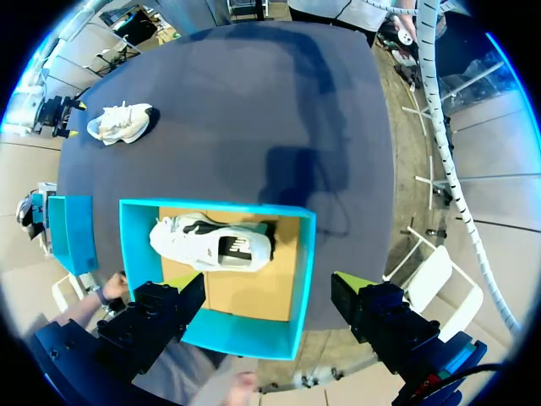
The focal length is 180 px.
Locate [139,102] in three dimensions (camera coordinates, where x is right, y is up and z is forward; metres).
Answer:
(-0.442, 0.354, 0.408)

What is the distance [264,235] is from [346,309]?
0.255 meters

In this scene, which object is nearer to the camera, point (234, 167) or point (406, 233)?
point (234, 167)

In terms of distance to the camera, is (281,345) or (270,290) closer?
(281,345)

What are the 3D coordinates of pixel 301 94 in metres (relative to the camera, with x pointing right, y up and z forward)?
(0.079, 0.278, 0.374)

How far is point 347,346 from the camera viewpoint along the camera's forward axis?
1.190 meters

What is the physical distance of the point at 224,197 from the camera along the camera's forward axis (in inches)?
15.62

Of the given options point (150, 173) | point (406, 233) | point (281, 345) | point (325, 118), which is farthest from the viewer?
point (406, 233)

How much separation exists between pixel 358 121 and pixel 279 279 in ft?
1.407

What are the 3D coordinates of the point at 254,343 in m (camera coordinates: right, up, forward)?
(-0.031, -0.294, 0.302)

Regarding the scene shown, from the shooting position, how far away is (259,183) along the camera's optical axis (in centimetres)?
39.0

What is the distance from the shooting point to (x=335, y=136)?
1.223ft

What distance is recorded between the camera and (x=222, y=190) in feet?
1.301

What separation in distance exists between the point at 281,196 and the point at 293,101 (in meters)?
0.233

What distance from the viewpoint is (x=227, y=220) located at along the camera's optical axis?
39.4cm

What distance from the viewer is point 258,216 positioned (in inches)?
15.28

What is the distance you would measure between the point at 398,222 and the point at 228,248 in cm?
130.4

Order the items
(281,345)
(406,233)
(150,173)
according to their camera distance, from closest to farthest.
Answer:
(281,345)
(150,173)
(406,233)

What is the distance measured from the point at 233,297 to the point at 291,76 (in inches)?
22.94

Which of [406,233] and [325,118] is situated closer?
[325,118]

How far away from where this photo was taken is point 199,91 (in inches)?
15.40

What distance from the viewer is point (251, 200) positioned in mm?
393
